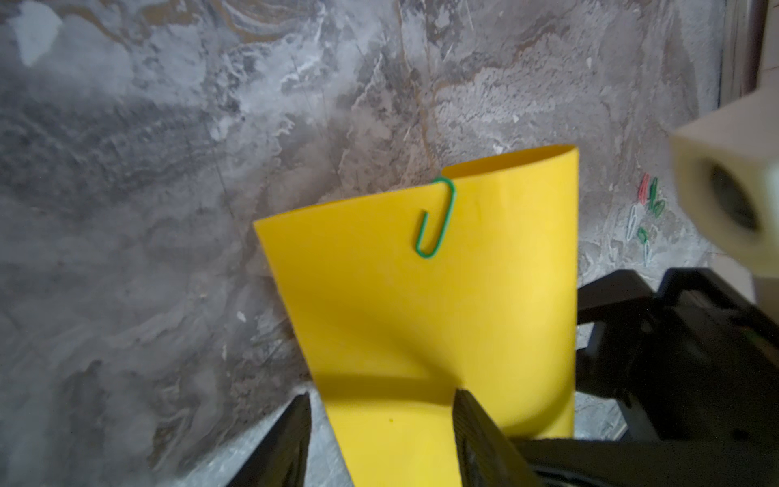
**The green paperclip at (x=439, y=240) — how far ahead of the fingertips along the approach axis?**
1.0 centimetres

